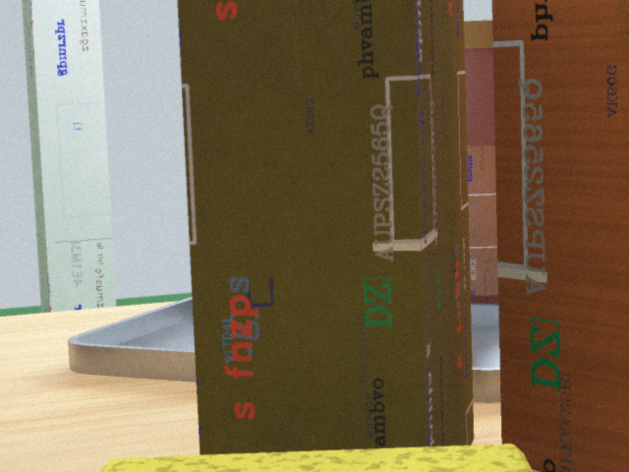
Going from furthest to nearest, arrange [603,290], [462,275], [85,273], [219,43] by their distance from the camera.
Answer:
[85,273] → [462,275] → [603,290] → [219,43]

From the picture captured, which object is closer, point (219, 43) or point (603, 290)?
point (219, 43)

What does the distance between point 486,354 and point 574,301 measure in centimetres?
17.8

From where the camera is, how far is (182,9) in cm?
36.8

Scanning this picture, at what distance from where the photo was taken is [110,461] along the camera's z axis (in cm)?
33.6

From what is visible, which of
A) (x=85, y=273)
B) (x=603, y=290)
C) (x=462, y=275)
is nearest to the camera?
(x=603, y=290)

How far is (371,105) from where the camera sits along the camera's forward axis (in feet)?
1.179

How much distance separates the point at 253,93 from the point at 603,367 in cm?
13.0

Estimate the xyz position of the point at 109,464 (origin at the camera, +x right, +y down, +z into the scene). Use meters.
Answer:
(-0.049, 0.055, 0.333)

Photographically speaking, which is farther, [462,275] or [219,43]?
[462,275]

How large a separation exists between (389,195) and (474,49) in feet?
1.023

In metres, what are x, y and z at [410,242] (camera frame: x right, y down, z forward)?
(0.025, 0.002, 0.362)

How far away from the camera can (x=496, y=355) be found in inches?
22.79

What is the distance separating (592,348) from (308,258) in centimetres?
9.3

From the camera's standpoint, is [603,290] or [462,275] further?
[462,275]

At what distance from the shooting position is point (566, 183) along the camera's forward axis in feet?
1.324

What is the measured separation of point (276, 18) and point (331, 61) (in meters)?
0.019

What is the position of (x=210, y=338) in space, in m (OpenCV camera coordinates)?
(-0.028, 0.028, 0.378)

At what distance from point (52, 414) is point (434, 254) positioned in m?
0.200

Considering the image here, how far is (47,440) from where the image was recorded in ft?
1.588

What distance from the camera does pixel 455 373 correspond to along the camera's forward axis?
1.380 feet

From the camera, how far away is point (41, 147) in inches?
69.67

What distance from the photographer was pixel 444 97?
0.403 meters
